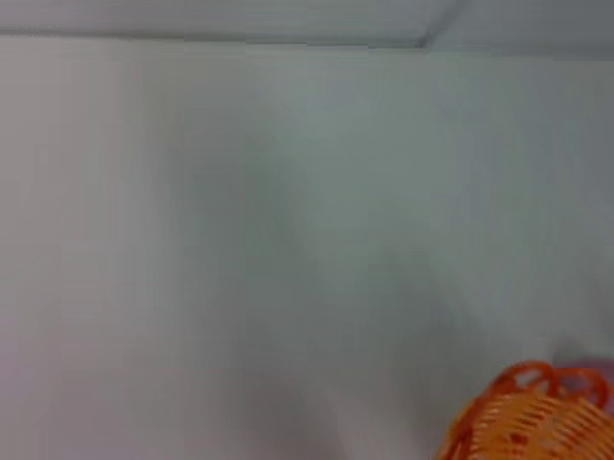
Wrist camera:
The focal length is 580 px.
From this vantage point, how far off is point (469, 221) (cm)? 43.1
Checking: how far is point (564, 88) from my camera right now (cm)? 58.2
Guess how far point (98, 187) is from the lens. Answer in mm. 296
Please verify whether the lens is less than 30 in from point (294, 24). yes
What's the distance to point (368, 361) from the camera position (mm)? 336
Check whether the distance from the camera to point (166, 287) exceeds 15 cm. yes
